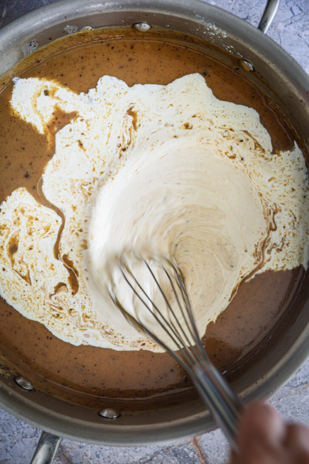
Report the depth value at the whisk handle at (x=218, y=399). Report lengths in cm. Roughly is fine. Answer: 37 centimeters
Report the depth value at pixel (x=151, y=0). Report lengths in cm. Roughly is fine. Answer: 51 centimeters
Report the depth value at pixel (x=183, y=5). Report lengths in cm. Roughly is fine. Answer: 51 centimeters
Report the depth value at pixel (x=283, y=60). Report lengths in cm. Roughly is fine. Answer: 52 centimeters
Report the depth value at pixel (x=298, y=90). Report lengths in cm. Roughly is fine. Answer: 53 centimeters
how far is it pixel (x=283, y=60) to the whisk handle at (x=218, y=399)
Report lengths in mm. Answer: 367 millimeters
